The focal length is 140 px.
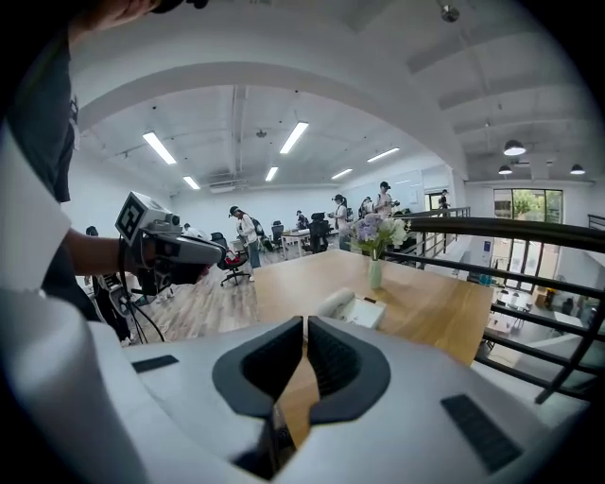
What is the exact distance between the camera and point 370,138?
3.560 m

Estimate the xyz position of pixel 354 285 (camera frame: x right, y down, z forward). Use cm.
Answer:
(22.5, 18.8, 62.6)

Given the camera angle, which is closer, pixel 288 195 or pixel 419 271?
pixel 419 271

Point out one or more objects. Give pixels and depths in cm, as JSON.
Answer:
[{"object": "phone", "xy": [350, 307], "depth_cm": 39.0}]

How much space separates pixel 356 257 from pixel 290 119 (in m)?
3.484

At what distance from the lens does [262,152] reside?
3833mm

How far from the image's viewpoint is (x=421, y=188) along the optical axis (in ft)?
12.416

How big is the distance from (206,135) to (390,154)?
563.3 cm

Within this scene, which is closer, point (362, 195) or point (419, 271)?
point (419, 271)

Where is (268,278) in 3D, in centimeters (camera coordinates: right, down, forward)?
(-22.8, 21.0, 87.5)

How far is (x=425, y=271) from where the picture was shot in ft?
1.955

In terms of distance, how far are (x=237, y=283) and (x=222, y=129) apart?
337.1 centimetres

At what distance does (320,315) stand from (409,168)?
5850mm

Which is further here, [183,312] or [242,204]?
[242,204]

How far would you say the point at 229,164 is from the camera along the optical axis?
3.966m

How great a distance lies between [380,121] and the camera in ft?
9.115

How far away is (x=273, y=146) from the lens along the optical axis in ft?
11.836

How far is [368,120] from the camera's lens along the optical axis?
2.781 m
